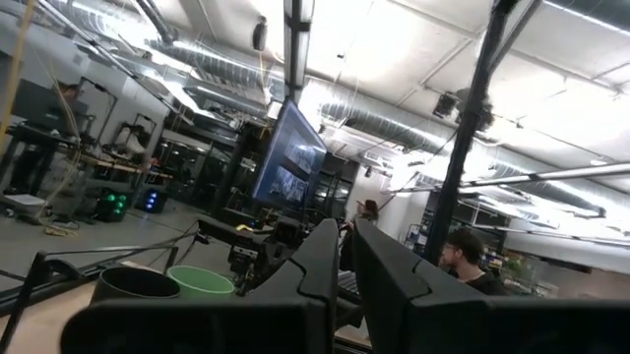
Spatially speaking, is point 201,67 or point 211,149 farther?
point 211,149

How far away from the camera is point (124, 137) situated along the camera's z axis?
4968 mm

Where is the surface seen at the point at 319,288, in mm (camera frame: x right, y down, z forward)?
(0, 21, 62)

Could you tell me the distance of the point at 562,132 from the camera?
150.06 inches

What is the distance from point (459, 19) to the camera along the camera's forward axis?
281.6 cm

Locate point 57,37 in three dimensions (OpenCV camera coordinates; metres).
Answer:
(-3.721, -2.038, 4.515)

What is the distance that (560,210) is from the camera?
16.291ft

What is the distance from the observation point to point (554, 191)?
456.1cm

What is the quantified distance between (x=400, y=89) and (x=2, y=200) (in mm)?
4813

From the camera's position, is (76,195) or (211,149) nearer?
(76,195)

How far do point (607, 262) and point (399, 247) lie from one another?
6.20 metres

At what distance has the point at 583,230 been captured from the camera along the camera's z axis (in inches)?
190.71

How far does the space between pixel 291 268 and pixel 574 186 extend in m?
5.71

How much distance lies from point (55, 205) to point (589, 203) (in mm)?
7138

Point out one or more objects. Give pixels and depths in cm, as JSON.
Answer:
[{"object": "person", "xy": [463, 250], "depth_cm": 196.4}]

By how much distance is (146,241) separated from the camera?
4220mm

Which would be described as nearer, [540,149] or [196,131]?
[540,149]

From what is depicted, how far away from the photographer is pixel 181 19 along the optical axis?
405.8 centimetres
